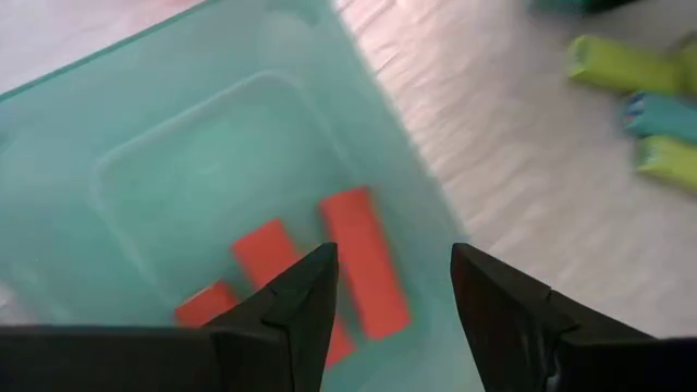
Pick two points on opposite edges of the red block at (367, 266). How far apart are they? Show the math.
Physical span: about 6.9 cm
Opposite edges: (342, 193), (391, 332)
Span in pixels = sqrt((391 - 342)^2 + (332 - 193)^2) = 147 px
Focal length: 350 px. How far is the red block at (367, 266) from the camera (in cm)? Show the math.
Distance from the camera = focal length * physical span / span in pixels = 350 * 6.9 / 147 = 16.4 cm
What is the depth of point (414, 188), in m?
0.200
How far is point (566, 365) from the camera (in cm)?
5.3
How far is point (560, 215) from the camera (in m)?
0.225
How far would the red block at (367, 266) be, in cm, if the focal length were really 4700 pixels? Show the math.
Distance from the camera = focal length * physical span / span in pixels = 4700 * 6.9 / 147 = 220.6 cm
